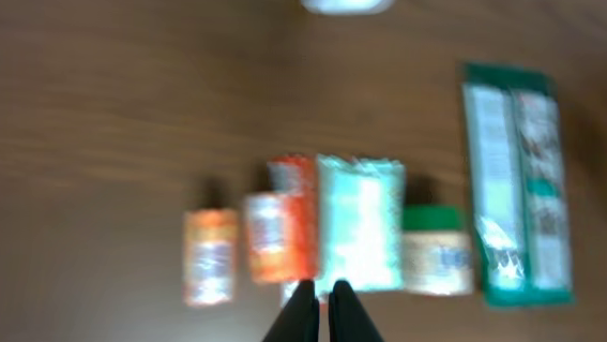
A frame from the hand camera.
In this picture, how far from the camera is pixel x=198, y=113? Round it.
=> Approx. 35 centimeters.
In this picture, how far from the camera is pixel x=336, y=221? Round it.
=> Approx. 35 centimeters.
In this picture, how far from the camera is pixel x=210, y=265? Round it.
=> Approx. 28 centimeters.
